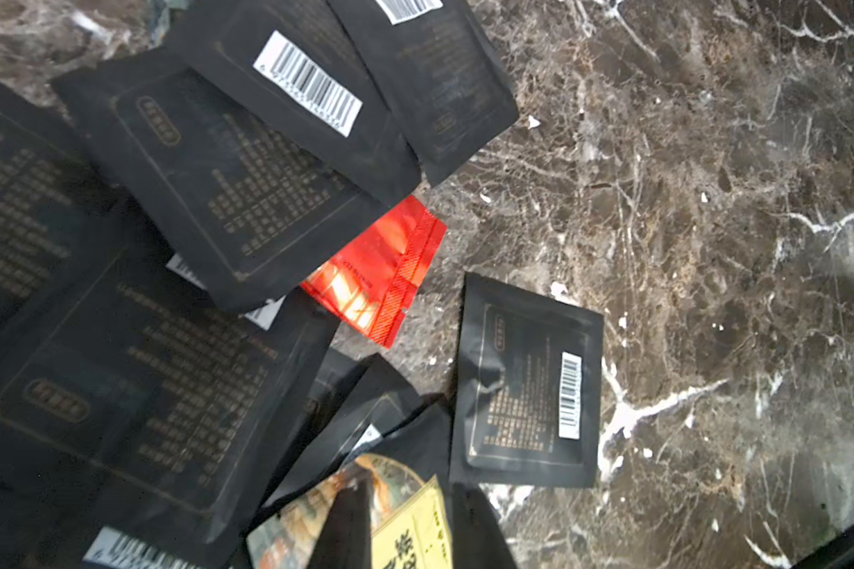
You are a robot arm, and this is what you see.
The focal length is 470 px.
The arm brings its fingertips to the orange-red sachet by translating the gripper 0.020 metres to the left, 0.001 metres up and 0.084 metres forward.
